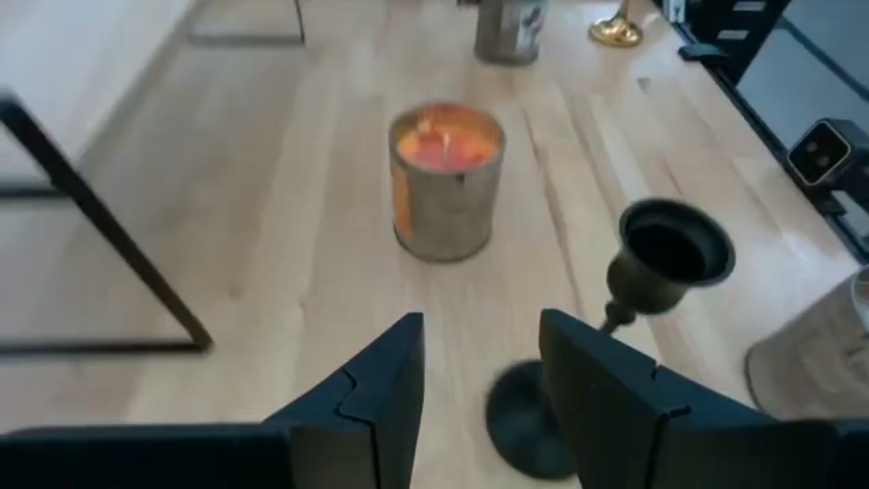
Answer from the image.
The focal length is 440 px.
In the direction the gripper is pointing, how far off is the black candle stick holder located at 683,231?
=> 30 mm
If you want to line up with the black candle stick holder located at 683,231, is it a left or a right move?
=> Right
